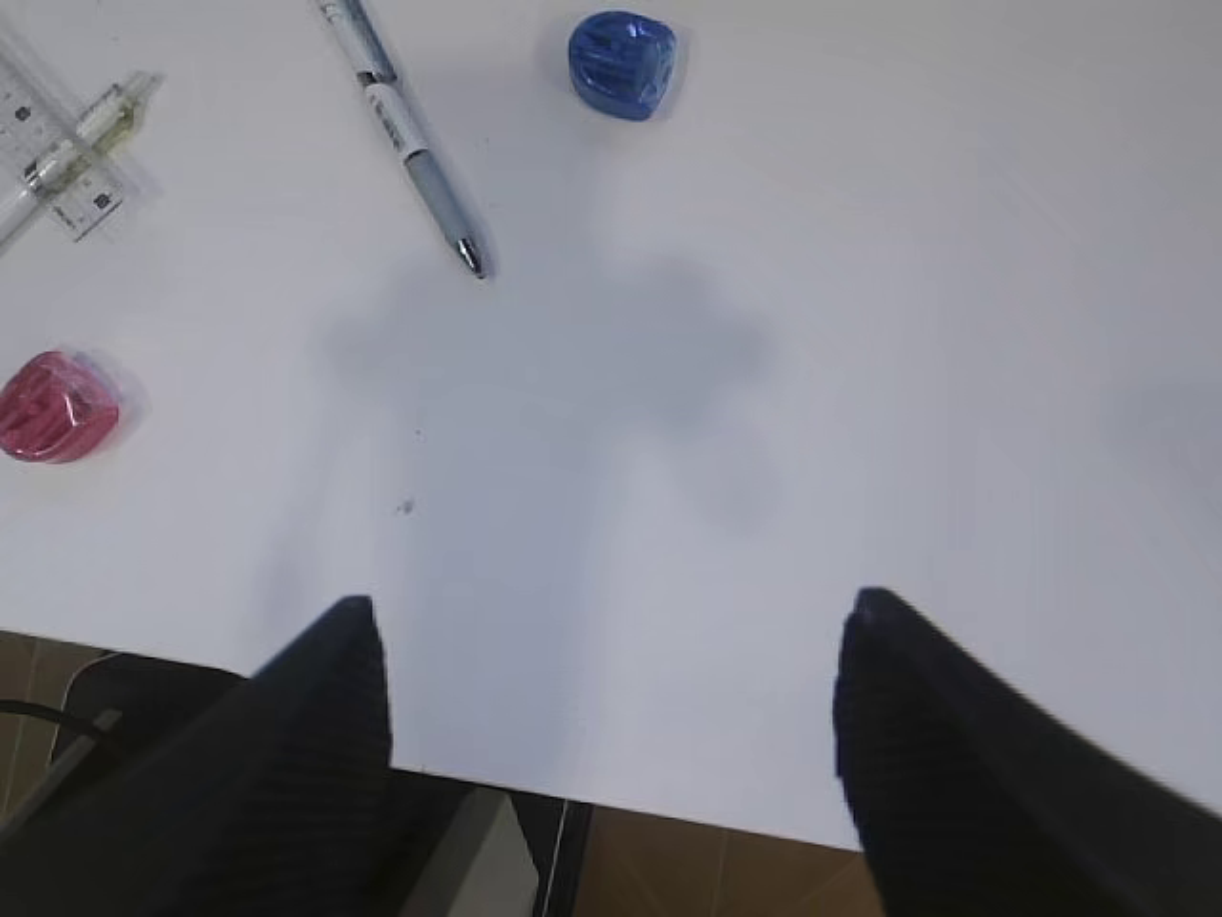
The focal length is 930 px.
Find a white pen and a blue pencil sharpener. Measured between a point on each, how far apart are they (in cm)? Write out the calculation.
White pen: pixel (461, 230), depth ≈ 36.8 cm
Blue pencil sharpener: pixel (621, 52), depth ≈ 36.8 cm
Difference in the image plane ≈ 9.3 cm
Depth difference = 36.8 - 36.8 = 0.0 cm
Distance = √(difference in the image plane² + depth difference²) = √(9.3² + 0.0²) = 9.3 cm
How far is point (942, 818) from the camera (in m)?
0.089
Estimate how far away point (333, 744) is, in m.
0.098
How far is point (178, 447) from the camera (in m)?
0.371
